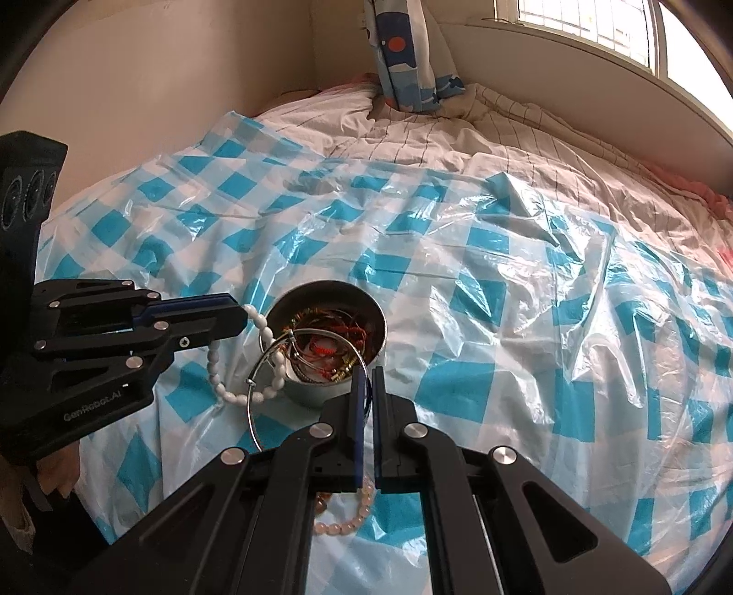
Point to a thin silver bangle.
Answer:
[274,354]

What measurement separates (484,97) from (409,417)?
1.02m

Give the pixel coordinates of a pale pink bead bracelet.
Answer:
(347, 517)

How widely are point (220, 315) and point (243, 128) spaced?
1.930 feet

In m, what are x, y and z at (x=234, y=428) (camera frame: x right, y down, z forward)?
(-0.108, 0.099, 0.195)

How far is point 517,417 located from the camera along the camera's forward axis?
179 mm

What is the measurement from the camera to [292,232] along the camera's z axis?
0.35 m

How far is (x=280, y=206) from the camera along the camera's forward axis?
0.43m

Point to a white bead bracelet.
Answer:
[227,395]

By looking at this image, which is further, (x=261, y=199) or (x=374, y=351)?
(x=261, y=199)

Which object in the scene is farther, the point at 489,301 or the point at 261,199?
the point at 261,199

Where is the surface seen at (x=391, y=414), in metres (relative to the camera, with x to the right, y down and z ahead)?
(0.008, 0.037, 0.091)

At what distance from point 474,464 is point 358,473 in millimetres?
34

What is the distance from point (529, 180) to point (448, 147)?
0.25 metres

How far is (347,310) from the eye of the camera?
24.3 centimetres

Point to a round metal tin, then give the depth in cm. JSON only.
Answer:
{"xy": [366, 304], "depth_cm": 22.9}

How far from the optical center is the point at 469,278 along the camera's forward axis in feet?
0.96

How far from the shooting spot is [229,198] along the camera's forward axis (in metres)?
0.43

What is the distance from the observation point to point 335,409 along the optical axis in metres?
0.10

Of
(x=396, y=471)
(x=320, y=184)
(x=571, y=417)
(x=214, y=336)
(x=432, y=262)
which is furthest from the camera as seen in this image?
(x=320, y=184)

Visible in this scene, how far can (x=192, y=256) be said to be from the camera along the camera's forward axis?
345mm
